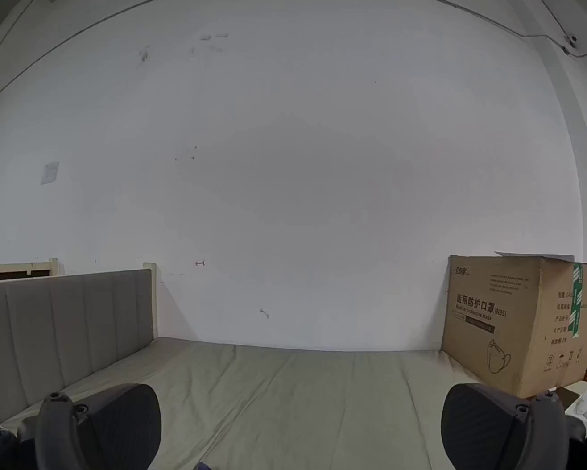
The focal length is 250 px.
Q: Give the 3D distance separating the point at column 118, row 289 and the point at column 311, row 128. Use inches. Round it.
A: 45 in.
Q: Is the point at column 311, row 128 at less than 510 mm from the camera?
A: No.
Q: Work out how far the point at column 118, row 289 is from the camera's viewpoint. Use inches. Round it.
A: 34 in.
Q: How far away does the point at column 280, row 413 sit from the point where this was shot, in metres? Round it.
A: 0.57 m.
